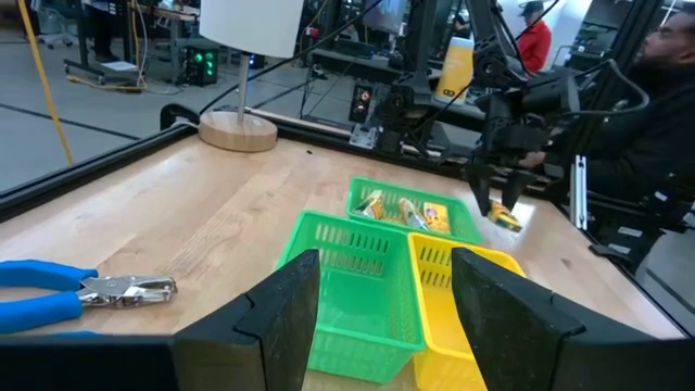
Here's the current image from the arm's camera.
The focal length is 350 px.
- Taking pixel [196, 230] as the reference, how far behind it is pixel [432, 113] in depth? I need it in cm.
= 31.4
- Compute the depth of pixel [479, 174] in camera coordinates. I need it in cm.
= 53.2
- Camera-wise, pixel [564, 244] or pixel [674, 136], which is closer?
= pixel [564, 244]
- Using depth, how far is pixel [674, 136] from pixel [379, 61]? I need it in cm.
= 92.5
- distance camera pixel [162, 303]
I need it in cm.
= 28.4
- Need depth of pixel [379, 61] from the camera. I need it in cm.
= 134.7
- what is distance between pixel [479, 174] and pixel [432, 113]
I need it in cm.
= 21.6
